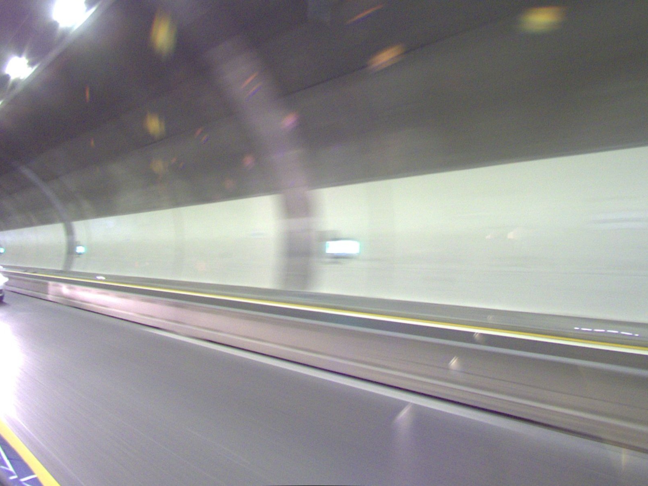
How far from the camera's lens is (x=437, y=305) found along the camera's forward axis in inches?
361

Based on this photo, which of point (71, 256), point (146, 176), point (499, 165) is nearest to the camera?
point (499, 165)

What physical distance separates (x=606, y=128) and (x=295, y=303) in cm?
736

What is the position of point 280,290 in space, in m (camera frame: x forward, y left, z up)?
(12.29, 1.32, -1.43)

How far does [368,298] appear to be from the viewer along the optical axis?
10.4 m

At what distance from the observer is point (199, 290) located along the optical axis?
43.7ft

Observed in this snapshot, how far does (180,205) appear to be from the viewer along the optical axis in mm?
16500

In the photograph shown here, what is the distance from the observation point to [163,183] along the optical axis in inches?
651

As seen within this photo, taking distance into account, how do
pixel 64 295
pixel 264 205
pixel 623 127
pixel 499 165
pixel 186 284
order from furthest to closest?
pixel 186 284
pixel 264 205
pixel 64 295
pixel 499 165
pixel 623 127

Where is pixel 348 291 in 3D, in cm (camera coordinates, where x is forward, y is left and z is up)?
(1097, -67, -127)

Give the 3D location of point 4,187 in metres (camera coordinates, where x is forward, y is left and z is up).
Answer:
(27.52, 22.13, 3.74)

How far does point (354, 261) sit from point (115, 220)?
15.2 m

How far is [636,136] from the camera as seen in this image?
699 cm

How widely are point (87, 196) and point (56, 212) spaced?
5941 mm

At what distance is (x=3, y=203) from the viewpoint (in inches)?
1205

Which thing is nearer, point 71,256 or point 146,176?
point 146,176

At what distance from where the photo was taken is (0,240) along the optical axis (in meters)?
37.2

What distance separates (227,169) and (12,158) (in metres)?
17.0

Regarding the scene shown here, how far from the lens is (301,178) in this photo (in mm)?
11954

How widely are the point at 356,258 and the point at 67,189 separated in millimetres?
19155

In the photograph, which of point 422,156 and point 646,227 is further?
point 422,156

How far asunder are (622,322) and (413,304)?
384 centimetres

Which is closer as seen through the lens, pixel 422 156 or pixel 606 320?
pixel 606 320
